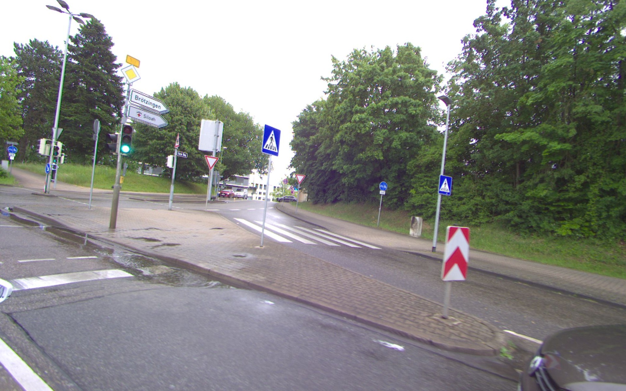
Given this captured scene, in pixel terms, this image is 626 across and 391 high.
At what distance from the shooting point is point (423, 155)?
846 inches

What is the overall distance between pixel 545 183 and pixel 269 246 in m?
14.1

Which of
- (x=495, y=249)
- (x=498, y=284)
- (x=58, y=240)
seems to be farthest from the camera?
(x=495, y=249)

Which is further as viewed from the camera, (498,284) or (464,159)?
(464,159)

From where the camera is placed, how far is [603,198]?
48.2 feet

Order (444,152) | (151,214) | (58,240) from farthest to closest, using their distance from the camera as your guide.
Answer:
(444,152)
(151,214)
(58,240)

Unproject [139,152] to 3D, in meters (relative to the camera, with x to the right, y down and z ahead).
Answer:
(-23.28, -6.65, 42.76)

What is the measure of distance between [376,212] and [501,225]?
1085 centimetres

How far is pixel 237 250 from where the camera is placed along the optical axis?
323 inches

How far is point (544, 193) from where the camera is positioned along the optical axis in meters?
15.3

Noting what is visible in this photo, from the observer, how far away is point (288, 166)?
52.0 metres

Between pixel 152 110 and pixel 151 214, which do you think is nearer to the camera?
pixel 152 110

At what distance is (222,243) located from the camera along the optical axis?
9042 millimetres

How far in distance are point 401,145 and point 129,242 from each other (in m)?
18.8

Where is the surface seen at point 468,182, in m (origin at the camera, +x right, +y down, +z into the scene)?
(9.36, -1.25, 19.52)

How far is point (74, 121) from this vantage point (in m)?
38.6

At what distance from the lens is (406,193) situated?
24915 millimetres

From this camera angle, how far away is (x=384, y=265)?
30.5 feet

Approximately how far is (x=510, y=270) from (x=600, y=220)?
24.2 feet

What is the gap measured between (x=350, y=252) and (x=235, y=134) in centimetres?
5775

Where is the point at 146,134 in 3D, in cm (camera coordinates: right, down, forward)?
(-2253, -900, 4318)

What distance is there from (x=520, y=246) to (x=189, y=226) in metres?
15.6

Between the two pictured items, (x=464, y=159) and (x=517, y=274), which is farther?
(x=464, y=159)
